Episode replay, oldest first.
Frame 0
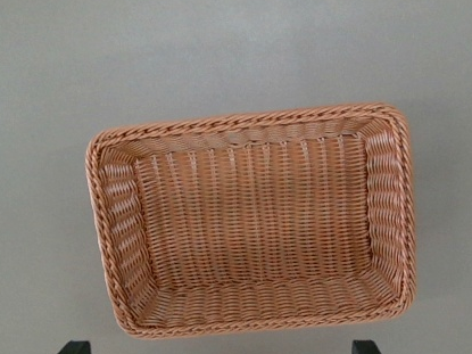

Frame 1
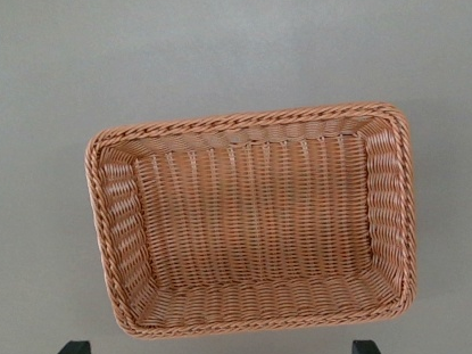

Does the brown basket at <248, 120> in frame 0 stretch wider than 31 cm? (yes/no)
No
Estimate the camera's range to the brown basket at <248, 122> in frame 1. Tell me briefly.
Depth: 45.8 cm.
